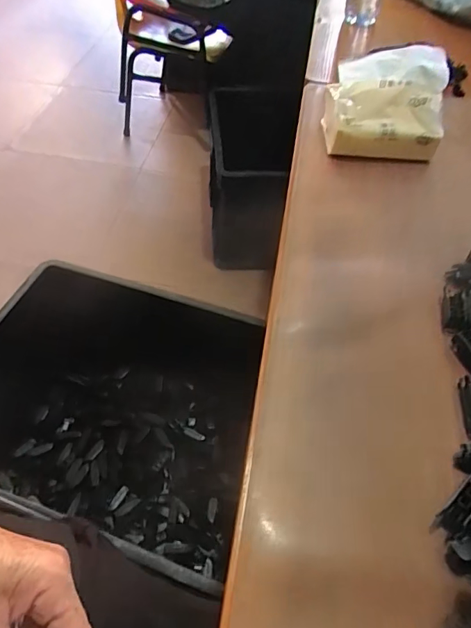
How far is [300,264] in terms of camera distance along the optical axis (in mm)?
459

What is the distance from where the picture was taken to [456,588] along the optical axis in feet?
0.951

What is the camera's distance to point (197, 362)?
1.006 metres

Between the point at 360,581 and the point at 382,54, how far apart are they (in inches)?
24.47

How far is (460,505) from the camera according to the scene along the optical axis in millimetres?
316

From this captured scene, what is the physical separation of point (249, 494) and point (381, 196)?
41.2cm

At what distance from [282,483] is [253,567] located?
0.201 feet

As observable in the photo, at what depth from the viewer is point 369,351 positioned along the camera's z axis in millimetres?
418

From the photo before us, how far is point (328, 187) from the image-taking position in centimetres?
55.9

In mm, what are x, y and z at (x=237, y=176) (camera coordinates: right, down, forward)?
(5, -326, 1092)

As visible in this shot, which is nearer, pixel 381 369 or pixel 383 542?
pixel 383 542

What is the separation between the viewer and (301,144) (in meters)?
0.634

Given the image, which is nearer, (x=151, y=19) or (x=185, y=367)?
(x=185, y=367)

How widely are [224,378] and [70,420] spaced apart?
338 mm

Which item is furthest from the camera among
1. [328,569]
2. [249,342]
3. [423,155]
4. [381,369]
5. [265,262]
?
[265,262]

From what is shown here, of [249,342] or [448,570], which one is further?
[249,342]

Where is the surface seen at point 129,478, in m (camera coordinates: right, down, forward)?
(-0.199, 0.308, 0.848)

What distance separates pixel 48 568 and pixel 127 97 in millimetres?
1780

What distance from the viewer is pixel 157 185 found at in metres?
1.547

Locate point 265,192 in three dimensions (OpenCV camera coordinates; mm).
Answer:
(70, -290, 1106)

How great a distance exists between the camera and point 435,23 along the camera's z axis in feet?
3.266

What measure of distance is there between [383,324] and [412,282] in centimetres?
6.2

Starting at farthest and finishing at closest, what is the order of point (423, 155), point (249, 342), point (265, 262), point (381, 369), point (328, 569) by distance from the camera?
point (265, 262), point (249, 342), point (423, 155), point (381, 369), point (328, 569)
